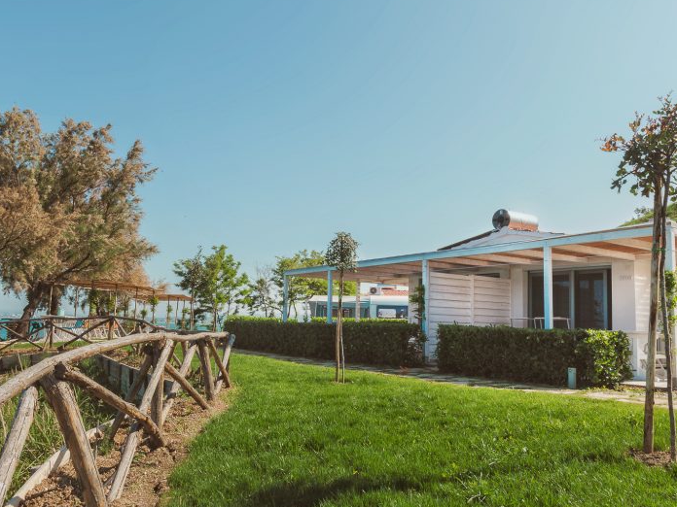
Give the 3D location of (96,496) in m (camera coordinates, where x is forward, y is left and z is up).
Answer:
(3.10, 1.59, -1.60)

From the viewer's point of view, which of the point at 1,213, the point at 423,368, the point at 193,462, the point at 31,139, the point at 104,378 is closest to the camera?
the point at 193,462

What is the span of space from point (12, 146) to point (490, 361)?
22536mm

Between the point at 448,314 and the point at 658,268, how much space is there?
377 inches

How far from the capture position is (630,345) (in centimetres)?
1047

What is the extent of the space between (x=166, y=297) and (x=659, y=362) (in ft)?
81.5

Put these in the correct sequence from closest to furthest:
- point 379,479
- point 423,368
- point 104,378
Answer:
point 379,479 < point 104,378 < point 423,368

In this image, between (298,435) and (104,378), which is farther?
(104,378)

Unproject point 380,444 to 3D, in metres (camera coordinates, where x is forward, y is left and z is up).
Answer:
(4.56, -0.39, -1.81)

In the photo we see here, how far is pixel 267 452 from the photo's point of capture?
14.8ft

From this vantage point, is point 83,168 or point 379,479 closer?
point 379,479

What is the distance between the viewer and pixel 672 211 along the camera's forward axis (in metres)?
36.4

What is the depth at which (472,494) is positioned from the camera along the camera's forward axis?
323 centimetres

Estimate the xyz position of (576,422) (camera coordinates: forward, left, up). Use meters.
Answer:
(5.15, -2.48, -1.78)

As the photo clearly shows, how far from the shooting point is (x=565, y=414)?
18.3 ft

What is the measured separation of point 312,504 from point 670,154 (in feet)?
13.2

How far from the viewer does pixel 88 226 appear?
22.0 meters

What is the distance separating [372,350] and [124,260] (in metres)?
16.5

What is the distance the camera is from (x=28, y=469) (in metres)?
4.58

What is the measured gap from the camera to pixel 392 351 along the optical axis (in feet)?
42.6

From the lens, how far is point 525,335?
1020 cm

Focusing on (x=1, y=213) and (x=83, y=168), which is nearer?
(x=1, y=213)

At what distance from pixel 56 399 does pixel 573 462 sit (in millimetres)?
3774
